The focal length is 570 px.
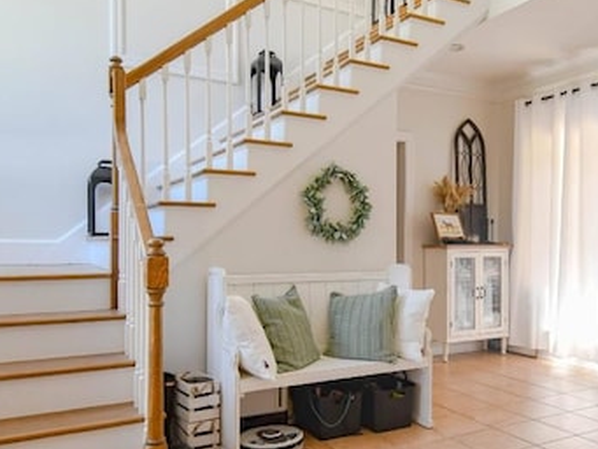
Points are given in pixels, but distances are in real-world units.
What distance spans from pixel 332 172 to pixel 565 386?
2.48 meters

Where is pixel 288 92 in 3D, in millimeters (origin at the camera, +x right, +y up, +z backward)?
(-53, 920, -4087)

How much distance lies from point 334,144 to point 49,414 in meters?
2.29

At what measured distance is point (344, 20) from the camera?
15.8 feet

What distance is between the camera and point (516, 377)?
4500mm

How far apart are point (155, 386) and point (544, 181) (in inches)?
165

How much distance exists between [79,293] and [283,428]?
131cm

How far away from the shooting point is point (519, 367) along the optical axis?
485 cm

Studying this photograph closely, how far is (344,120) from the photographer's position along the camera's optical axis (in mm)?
3817

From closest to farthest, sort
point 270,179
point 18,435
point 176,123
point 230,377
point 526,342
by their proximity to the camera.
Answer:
1. point 18,435
2. point 230,377
3. point 270,179
4. point 176,123
5. point 526,342

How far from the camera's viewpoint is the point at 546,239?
5.15 m

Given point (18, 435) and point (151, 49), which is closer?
point (18, 435)

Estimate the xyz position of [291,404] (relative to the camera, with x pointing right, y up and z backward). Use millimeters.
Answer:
(-32, -1132, -3578)

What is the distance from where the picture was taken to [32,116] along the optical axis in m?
4.13

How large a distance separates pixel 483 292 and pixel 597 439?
2.24 metres

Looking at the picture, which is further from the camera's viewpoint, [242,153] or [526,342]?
[526,342]

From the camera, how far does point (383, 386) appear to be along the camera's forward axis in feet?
11.5

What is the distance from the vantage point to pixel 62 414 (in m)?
2.54

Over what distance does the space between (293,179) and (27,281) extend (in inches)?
62.9

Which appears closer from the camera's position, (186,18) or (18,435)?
(18,435)

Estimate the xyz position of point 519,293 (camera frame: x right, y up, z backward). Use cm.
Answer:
(220, -69, -541)

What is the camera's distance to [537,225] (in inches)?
206

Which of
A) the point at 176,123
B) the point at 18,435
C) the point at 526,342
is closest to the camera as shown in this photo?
the point at 18,435
